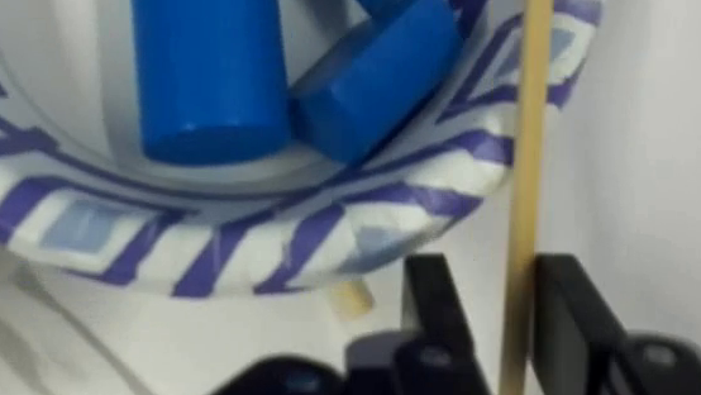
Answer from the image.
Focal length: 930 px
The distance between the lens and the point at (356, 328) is 208 mm.
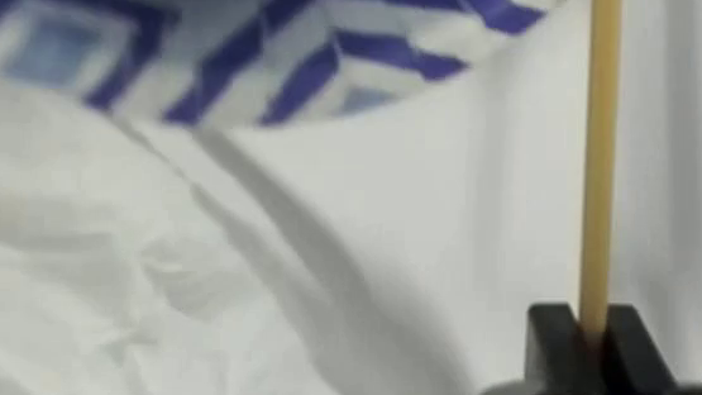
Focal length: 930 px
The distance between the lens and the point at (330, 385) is 199 mm.
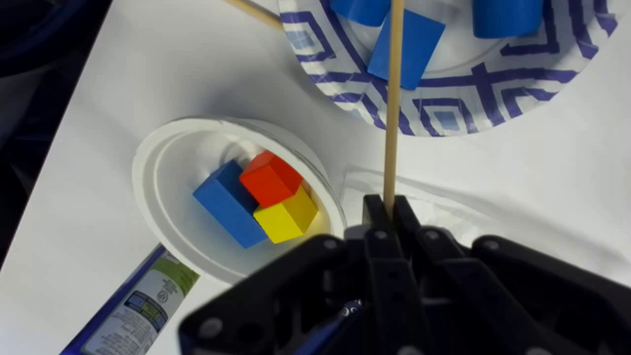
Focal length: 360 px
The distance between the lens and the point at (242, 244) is 285 mm.
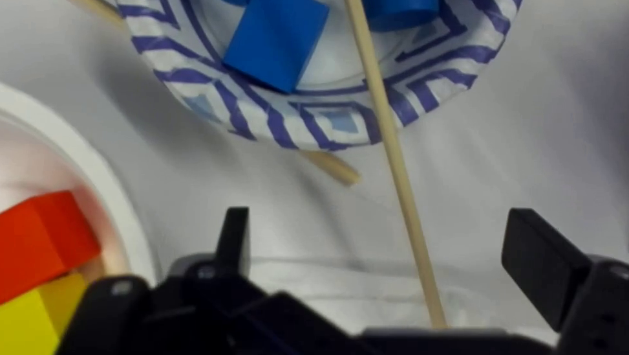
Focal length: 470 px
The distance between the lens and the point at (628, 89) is 207 mm.
